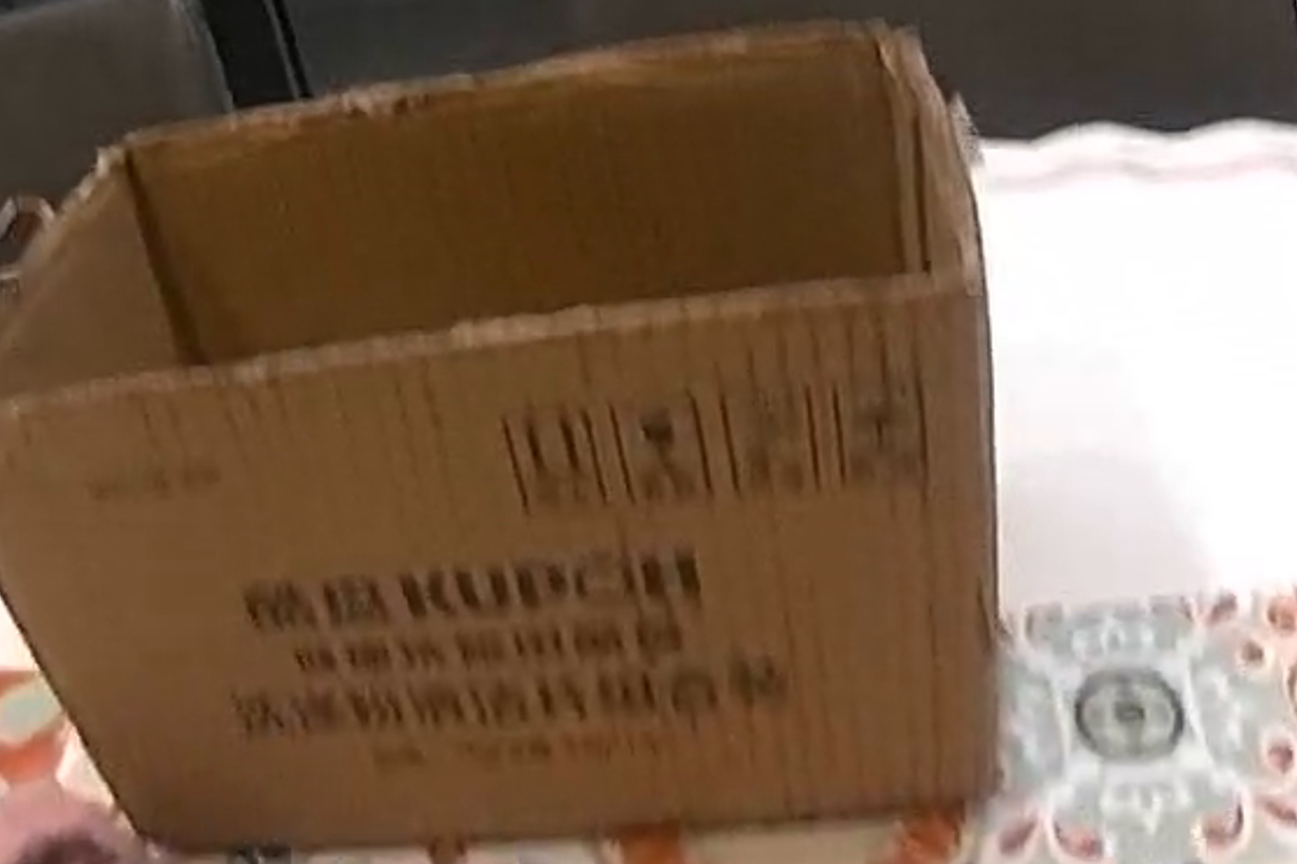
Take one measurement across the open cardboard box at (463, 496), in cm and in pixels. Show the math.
Physical span ≈ 20.7 cm
Edges: (430, 83), (491, 842)
Span in the image = √((491 − 430)² + (842 − 83)²) = 761 px
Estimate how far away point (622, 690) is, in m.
0.322
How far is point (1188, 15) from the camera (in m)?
0.647
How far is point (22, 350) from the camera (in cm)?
32.8
